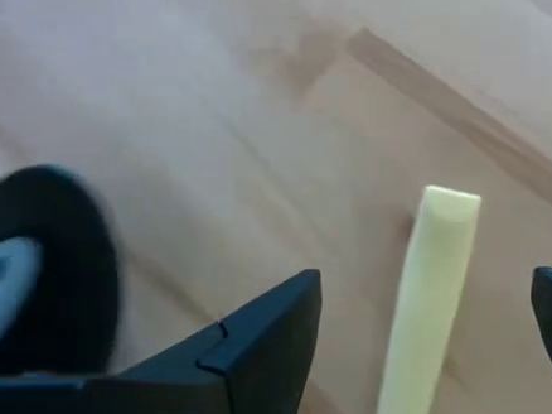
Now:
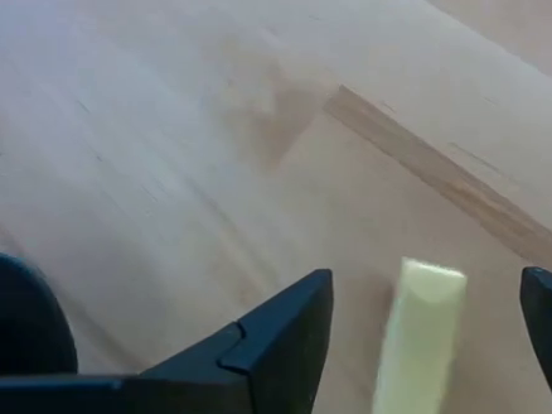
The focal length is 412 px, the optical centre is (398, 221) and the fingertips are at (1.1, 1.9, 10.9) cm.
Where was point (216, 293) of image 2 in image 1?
[248, 226]
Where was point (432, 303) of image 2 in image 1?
[452, 224]
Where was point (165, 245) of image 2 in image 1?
[198, 180]
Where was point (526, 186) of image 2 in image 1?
[542, 129]
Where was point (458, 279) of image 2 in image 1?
[474, 202]
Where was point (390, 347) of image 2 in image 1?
[411, 265]
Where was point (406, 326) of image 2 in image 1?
[424, 248]
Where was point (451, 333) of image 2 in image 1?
[466, 253]
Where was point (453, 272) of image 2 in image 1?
[469, 195]
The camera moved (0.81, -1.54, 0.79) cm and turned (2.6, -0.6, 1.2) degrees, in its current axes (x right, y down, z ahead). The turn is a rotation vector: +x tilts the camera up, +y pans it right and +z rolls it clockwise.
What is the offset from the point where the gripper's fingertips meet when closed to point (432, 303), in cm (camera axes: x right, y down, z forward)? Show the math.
Same point in image 1: (452, 224)
Lens distortion: small
With the camera's turn undone = (452, 224) rotated by (-2.6, 0.6, -1.2) degrees = (457, 242)
Disparity in y = 242 - 303 = -61 px
Pixels from centre = 242 - 221 = 21 px
Depth = (focal length × move down - pixels from centre × move ahead) / disparity = (412 × (-1.54) - 21 × 0.79) / (-61) = (-634.48 - 16.59) / (-61) = -651.07 / (-61) = 10.7 cm
Right of the camera = (x - centre x) × depth / focal length = (432 - 398) × 10.7 / 412 = 0.9 cm
Down from the camera = (y - centre y) × depth / focal length = (303 - 221) × 10.7 / 412 = 2.1 cm
From the fingertips = (right, down, depth) - fingertips = (0.9, 2.1, 10.7) - (1.1, 1.9, 10.9) = (-0.2, 0.2, -0.2) cm
Would the fingertips close on that exact spot? yes
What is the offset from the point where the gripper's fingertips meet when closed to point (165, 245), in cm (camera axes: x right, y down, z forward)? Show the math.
Same point in image 1: (198, 180)
Lens distortion: small
With the camera's turn undone = (198, 180) rotated by (-2.6, 0.6, -1.2) degrees = (203, 203)
Disparity in y = 203 - 245 = -42 px
Pixels from centre = 203 - 221 = -18 px
Depth = (focal length × move down - pixels from centre × move ahead) / disparity = (412 × (-1.54) - (-18) × 0.79) / (-42) = (-634.48 - (-14.22)) / (-42) = -620.26 / (-42) = 14.8 cm
Right of the camera = (x - centre x) × depth / focal length = (165 - 398) × 14.8 / 412 = -8.4 cm
Down from the camera = (y - centre y) × depth / focal length = (245 - 221) × 14.8 / 412 = 0.9 cm
From the fingertips = (right, down, depth) - fingertips = (-8.4, 0.9, 14.8) - (1.1, 1.9, 10.9) = (-9.5, -1.0, 3.9) cm
Would the fingertips close on that exact spot? no
